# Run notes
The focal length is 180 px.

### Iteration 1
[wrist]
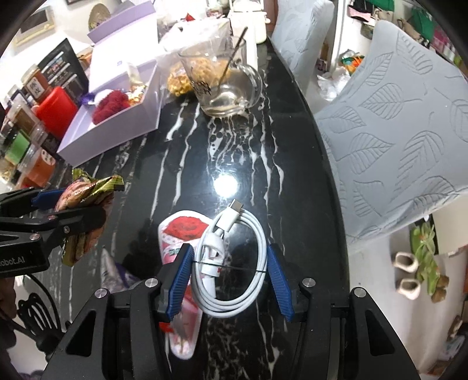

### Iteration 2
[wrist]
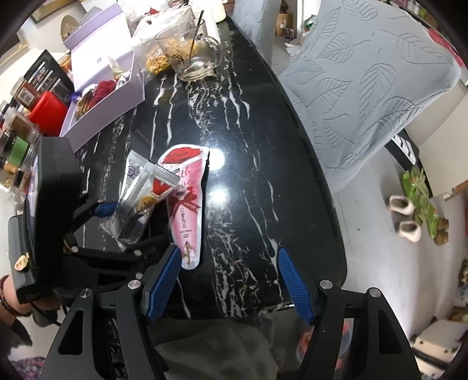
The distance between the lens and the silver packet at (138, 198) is 17.0 centimetres.
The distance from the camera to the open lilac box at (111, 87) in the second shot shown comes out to 28.5 centimetres.
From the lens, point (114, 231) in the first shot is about 19.9 centimetres away.
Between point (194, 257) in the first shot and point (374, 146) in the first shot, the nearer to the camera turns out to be point (194, 257) in the first shot.
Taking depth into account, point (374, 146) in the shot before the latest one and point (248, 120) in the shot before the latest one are 29.4 centimetres apart.
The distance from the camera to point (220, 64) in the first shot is 16.2 centimetres.
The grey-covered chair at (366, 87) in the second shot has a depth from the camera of 24.4 centimetres.
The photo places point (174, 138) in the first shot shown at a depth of 24.7 centimetres.
